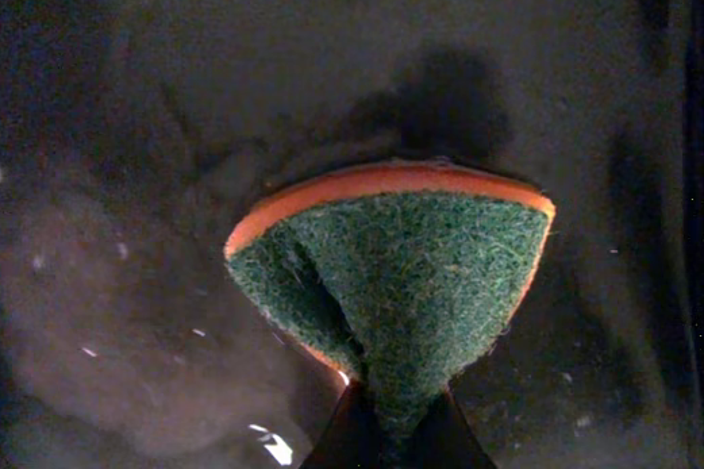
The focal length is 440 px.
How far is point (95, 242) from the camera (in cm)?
9.4
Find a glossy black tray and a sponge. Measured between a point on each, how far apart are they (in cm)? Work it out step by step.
Glossy black tray: pixel (133, 145), depth ≈ 8.9 cm
Sponge: pixel (401, 272), depth ≈ 8.0 cm
Gap in the image plane ≈ 6.0 cm
Depth gap = 8.9 - 8.0 = 0.9 cm
Straight-line distance = sqrt(gap in the image plane^2 + depth gap^2) = sqrt(6.0^2 + 0.9^2) = 6.1 cm
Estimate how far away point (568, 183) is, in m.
0.088
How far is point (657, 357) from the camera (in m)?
0.095
